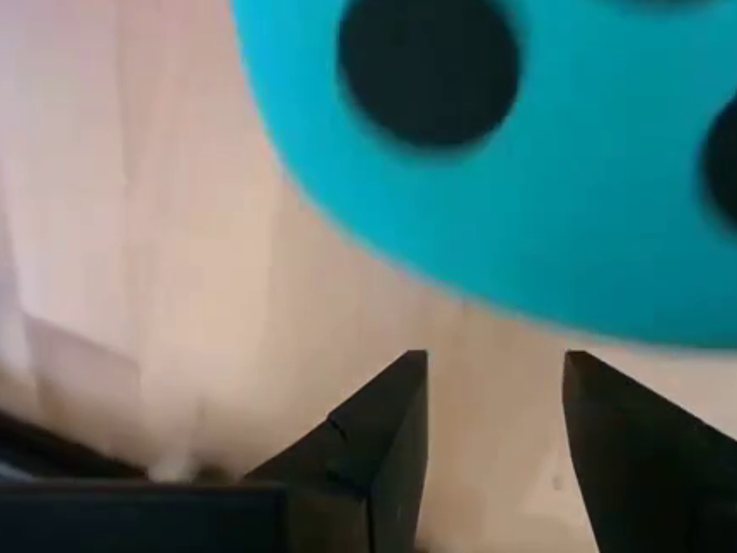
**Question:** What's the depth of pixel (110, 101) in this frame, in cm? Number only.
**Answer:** 15.7

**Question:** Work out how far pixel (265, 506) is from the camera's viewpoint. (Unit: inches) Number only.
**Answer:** 1.4

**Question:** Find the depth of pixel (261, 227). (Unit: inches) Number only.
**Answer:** 6.3

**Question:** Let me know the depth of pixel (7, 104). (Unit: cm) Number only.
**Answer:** 16.9

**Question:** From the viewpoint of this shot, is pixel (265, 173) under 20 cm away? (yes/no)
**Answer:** Yes

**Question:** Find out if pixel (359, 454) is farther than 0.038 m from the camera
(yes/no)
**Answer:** Yes

